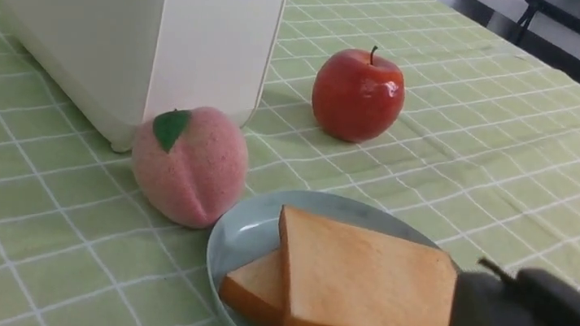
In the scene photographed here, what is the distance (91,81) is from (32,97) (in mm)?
79

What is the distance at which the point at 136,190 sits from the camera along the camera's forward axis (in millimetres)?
508

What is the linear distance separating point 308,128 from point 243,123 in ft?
0.304

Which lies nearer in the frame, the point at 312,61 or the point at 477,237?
the point at 477,237

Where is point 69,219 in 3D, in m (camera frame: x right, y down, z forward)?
(-0.141, 0.036, 0.463)

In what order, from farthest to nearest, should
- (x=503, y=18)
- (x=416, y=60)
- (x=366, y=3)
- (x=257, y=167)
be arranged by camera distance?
1. (x=503, y=18)
2. (x=366, y=3)
3. (x=416, y=60)
4. (x=257, y=167)

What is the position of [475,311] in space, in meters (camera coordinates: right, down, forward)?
(0.026, 0.021, 0.107)

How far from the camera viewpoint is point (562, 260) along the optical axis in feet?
2.004

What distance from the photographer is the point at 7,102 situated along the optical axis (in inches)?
21.57

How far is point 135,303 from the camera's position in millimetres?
422

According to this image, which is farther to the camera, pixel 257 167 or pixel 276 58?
pixel 276 58

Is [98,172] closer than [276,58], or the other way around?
[98,172]

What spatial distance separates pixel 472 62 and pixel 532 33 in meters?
0.443

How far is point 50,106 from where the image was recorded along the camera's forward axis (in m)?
0.563

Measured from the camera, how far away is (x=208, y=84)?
52.3cm

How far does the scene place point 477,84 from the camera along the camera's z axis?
0.881 meters

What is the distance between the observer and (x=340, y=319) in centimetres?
39.6

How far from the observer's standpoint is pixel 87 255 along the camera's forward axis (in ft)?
1.442

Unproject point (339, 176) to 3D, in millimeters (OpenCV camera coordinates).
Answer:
(40, 11, 612)

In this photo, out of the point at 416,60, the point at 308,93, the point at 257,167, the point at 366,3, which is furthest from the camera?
the point at 366,3

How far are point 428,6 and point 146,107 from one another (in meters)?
0.695

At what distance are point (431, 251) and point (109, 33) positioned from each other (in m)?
0.259

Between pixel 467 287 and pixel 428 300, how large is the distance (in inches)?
13.50
